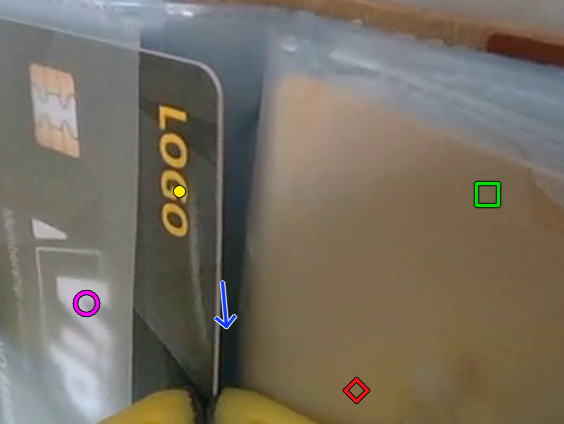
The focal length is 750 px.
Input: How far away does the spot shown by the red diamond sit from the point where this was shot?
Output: Maybe 0.082 m.
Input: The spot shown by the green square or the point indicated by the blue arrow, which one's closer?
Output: The spot shown by the green square, it seems.
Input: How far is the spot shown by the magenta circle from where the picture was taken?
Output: I'd estimate 0.103 m.
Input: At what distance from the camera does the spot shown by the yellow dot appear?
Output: The camera is 0.085 m from the spot shown by the yellow dot.
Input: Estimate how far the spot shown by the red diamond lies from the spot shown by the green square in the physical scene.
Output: About 0.027 m, straight-line.
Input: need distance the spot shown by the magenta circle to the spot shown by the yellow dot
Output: Looks like 0.028 m.
